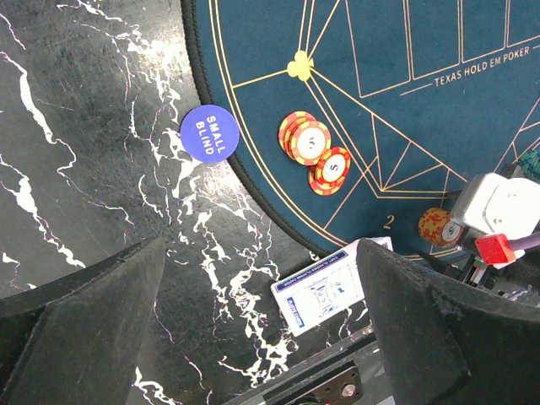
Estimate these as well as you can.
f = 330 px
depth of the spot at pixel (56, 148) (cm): 24
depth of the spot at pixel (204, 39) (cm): 25
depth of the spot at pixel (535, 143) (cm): 42
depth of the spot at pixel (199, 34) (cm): 25
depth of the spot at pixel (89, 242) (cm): 27
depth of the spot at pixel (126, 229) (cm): 28
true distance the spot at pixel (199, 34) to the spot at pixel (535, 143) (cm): 43
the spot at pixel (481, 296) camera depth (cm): 8
